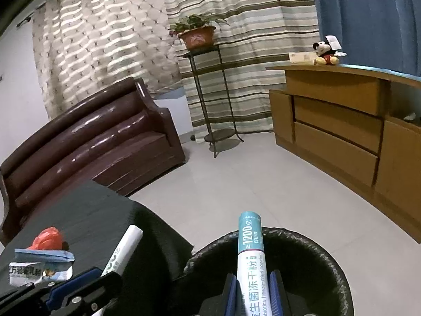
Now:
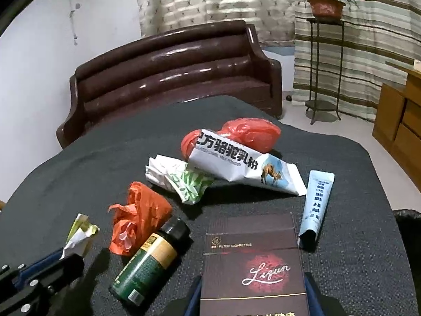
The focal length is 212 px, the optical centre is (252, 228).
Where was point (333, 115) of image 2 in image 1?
[236, 139]
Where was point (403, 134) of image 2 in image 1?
[301, 132]
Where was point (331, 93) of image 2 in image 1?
[229, 119]
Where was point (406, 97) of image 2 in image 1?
[290, 94]
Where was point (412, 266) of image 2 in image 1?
hidden
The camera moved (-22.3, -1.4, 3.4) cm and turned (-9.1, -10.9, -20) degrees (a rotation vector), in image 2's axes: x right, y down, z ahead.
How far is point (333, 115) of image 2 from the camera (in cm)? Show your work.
In image 1: (236, 139)
Lens distortion: too large to triangulate
Estimated depth ≈ 163.0 cm
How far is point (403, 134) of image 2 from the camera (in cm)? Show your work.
In image 1: (301, 132)
Lens distortion: too large to triangulate
Estimated depth ≈ 102.6 cm
